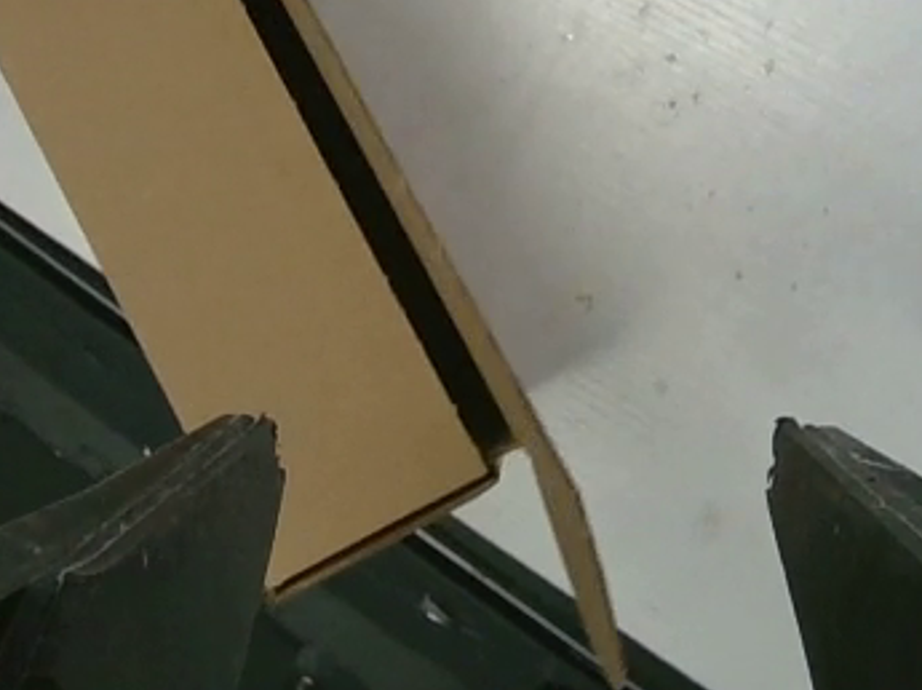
With respect to the fingers, the cardboard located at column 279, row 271 is located on the left.
The cardboard sits 25.2 cm from the camera.
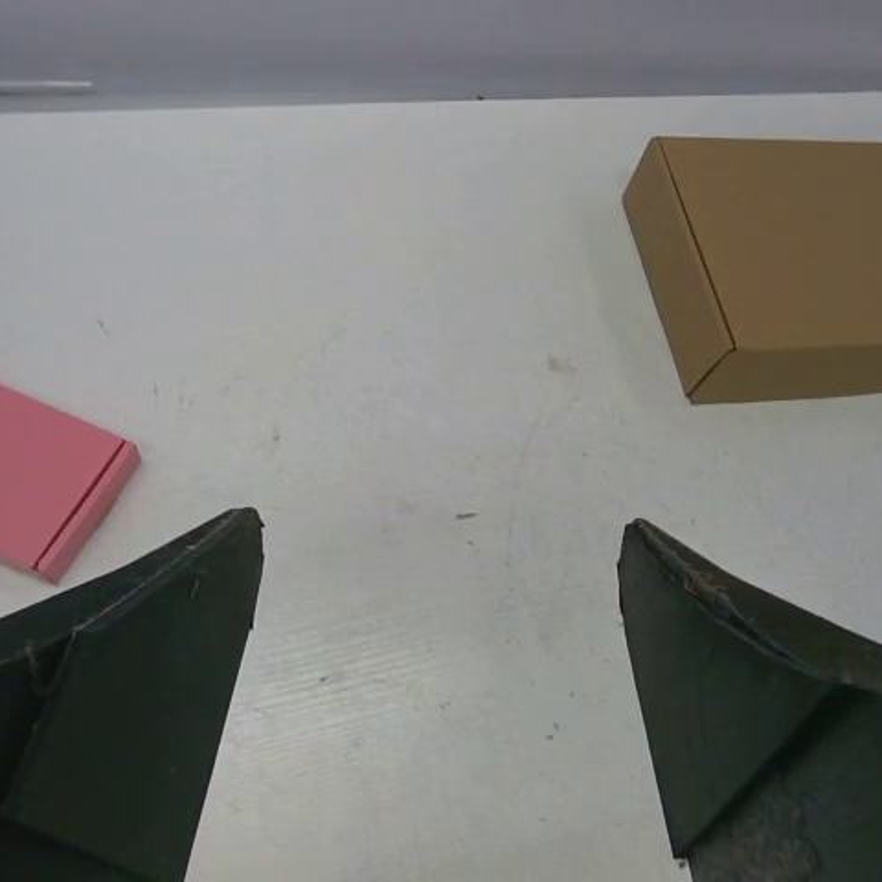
With respect to the fingers, the pink block is located on the left.
The box located at column 818, row 267 sits 48.4 cm from the camera.
